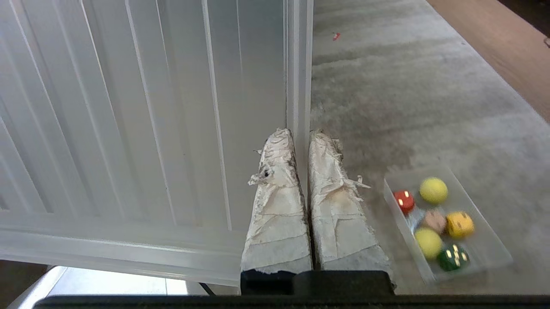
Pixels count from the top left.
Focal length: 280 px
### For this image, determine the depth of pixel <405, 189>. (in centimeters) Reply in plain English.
The camera depth at pixel <405, 189> is 75.7 cm.

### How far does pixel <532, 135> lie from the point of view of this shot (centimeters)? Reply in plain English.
Relative to the camera, pixel <532, 135> sits at a depth of 85.2 cm.

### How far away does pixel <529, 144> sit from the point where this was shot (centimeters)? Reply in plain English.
Pixel <529, 144> lies at roughly 83.4 cm from the camera.

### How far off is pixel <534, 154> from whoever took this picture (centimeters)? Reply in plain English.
Pixel <534, 154> lies at roughly 81.3 cm from the camera.

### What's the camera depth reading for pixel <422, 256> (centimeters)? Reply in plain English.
Looking through the camera, pixel <422, 256> is about 60.8 cm away.

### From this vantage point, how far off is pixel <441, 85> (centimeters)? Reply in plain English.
The camera is separated from pixel <441, 85> by 101.9 cm.

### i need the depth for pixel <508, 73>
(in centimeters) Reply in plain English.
By my estimate, pixel <508, 73> is 102.4 cm from the camera.

